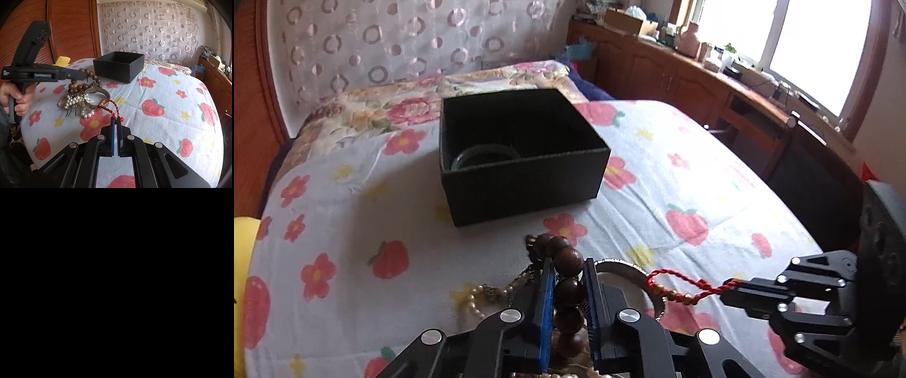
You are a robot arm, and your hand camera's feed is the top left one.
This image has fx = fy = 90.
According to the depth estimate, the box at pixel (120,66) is 221 millimetres from the camera.
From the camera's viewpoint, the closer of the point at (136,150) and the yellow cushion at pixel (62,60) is the point at (136,150).
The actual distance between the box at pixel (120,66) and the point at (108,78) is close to 63 millimetres.
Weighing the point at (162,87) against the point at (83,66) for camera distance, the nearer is the point at (162,87).
